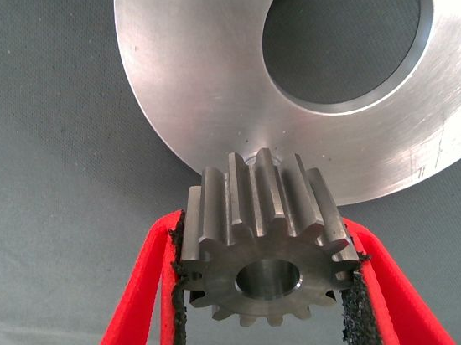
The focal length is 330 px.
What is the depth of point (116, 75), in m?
0.110
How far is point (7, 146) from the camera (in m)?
0.125
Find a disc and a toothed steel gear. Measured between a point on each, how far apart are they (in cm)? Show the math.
Disc: pixel (193, 2), depth: about 9.2 cm
Toothed steel gear: pixel (267, 250), depth: about 7.4 cm
Offset in the image plane: about 6.7 cm
Depth offset = 9.2 - 7.4 = 1.8 cm
Total distance = sqrt(offset in the image plane^2 + depth offset^2) = sqrt(6.7^2 + 1.8^2) = 6.9 cm
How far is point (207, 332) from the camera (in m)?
0.198
